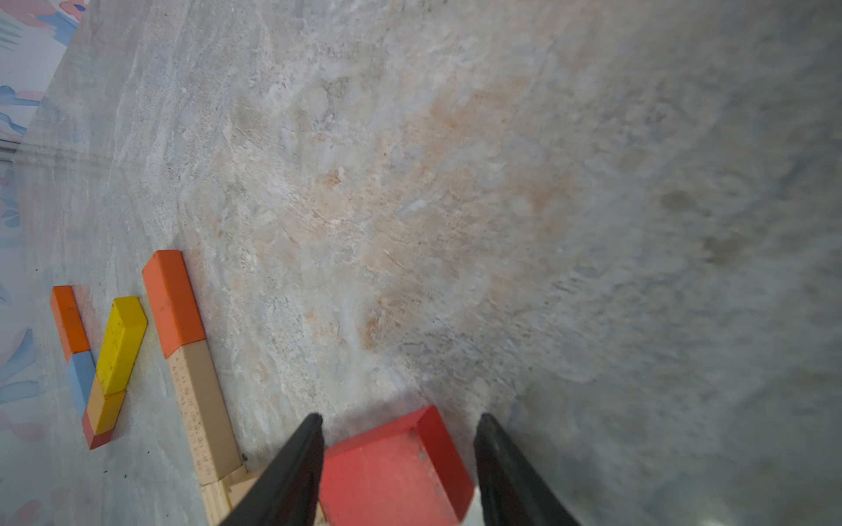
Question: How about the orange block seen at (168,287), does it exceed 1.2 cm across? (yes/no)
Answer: yes

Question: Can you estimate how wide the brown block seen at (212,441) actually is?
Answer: 2.7 cm

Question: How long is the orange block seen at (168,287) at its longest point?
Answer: 5.9 cm

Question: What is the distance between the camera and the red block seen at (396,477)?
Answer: 10.1 cm

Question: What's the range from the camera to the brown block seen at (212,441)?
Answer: 16.8 cm

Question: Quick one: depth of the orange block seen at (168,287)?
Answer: 18.4 cm

